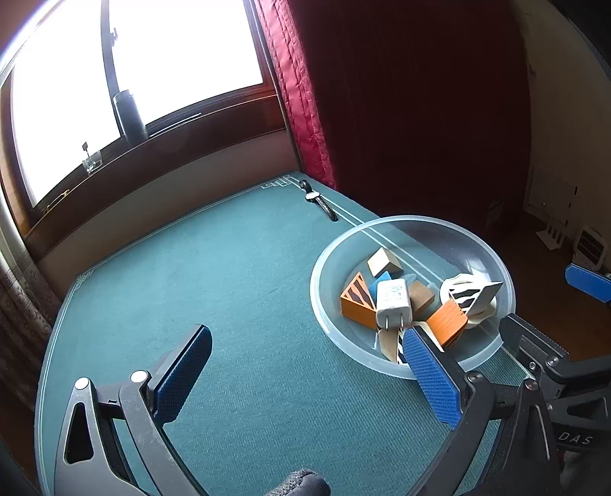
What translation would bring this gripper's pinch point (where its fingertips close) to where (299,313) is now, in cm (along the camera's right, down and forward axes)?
(-0.6, 2.8, 12.7)

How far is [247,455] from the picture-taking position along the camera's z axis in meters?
0.141

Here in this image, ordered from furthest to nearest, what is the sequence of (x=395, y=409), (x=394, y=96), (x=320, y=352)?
(x=394, y=96), (x=320, y=352), (x=395, y=409)

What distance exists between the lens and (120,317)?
30.1cm

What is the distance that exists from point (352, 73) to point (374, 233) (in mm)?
329

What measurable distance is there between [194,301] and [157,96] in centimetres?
67.8

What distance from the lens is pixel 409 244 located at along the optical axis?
0.306 meters

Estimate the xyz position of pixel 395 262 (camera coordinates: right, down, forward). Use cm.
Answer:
(11.0, 0.5, 27.3)

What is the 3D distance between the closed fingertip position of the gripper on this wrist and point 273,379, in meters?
0.110

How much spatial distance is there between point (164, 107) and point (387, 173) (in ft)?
2.274

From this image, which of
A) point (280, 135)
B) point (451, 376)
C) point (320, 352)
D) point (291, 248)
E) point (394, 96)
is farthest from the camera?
point (280, 135)

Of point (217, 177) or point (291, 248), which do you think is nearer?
point (291, 248)

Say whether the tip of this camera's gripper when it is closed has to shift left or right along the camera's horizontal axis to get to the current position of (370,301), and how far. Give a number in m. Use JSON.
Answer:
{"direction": "right", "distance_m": 0.063}

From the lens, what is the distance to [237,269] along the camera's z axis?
0.341 metres

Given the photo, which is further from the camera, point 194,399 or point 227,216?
point 227,216

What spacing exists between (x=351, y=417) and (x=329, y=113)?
469 mm

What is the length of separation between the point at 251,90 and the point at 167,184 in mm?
405

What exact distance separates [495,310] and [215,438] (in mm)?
292

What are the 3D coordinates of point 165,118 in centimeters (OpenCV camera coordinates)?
(-43.0, -43.0, 53.1)

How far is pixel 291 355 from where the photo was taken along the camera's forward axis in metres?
0.217

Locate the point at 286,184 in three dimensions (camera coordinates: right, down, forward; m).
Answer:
(-0.046, -0.184, 0.563)

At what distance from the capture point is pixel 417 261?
0.279m

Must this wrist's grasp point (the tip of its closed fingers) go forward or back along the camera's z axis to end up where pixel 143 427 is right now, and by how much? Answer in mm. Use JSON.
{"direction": "back", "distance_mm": 91}

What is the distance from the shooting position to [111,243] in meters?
0.529

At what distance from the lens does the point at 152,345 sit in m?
0.251

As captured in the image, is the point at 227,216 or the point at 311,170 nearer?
the point at 227,216

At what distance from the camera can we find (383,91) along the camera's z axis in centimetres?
38.4
